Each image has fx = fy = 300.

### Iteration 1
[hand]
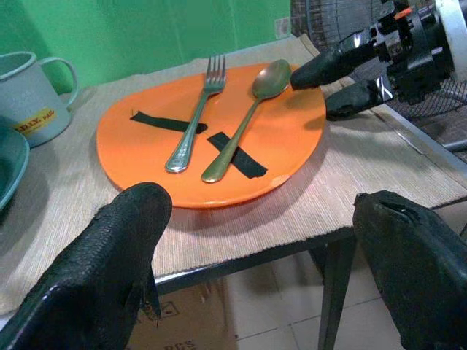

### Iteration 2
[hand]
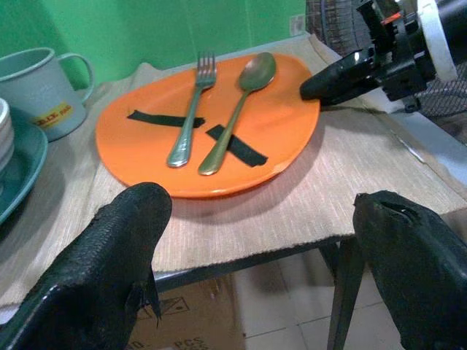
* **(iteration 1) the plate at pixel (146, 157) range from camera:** 26.6 cm.

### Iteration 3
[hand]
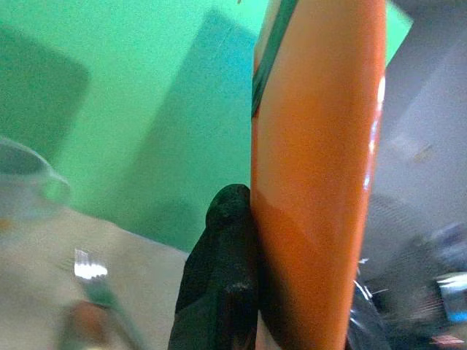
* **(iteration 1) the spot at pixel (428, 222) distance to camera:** 7.0 cm.
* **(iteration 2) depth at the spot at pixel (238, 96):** 31.6 cm.
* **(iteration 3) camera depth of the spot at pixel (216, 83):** 38.3 cm.
